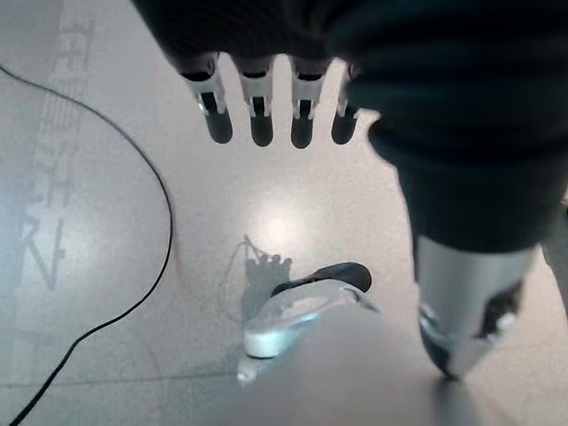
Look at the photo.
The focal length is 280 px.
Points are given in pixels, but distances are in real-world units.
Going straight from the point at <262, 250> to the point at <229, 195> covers 14 centimeters.
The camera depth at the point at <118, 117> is 60 centimeters.
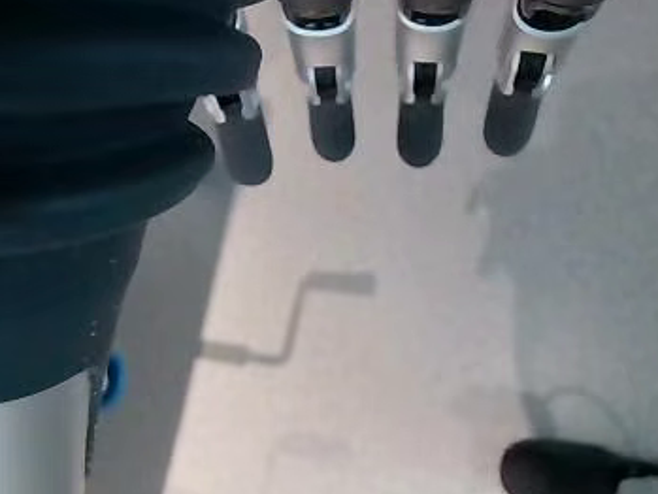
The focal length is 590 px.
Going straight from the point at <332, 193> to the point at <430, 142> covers 53 centimeters.
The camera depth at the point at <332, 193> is 73 centimeters.
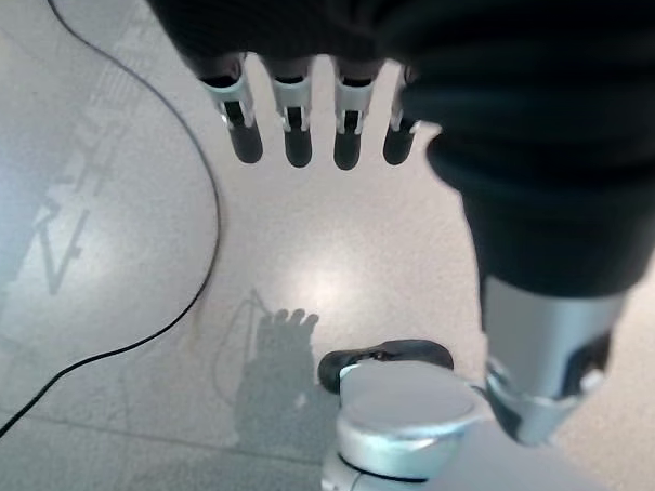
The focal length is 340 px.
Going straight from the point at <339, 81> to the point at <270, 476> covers 48 centimeters.
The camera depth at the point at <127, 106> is 62 centimeters.
